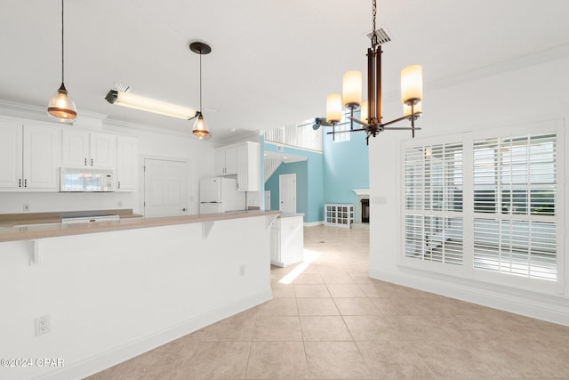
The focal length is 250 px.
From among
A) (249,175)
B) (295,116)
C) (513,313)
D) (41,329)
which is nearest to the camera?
(41,329)

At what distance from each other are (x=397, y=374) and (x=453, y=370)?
1.38 ft

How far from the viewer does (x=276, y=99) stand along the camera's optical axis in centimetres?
363

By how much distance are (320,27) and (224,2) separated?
775 mm

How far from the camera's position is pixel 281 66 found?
268cm

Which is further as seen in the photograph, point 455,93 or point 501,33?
point 455,93

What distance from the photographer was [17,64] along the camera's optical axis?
2.58 meters

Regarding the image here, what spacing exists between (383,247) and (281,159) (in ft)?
21.1

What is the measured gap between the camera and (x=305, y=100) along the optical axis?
363cm

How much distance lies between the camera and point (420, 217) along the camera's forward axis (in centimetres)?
328

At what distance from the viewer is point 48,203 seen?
392 cm

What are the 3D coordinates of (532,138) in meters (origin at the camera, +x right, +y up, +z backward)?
(2.56, 0.53, -2.57)

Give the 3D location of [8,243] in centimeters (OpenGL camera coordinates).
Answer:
(-171, -33, -155)

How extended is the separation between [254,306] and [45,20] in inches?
125

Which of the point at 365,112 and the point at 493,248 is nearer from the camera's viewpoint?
the point at 365,112

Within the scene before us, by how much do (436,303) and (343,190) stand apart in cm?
653

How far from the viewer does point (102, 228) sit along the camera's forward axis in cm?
175

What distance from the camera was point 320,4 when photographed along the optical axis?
1.81 metres

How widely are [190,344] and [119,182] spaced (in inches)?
130

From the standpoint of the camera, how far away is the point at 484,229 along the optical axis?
2852 mm

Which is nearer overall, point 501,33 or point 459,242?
point 501,33

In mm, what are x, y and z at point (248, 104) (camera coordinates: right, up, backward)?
(-556, 1318, -3861)

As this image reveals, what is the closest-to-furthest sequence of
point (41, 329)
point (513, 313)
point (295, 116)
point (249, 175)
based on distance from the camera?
point (41, 329)
point (513, 313)
point (295, 116)
point (249, 175)
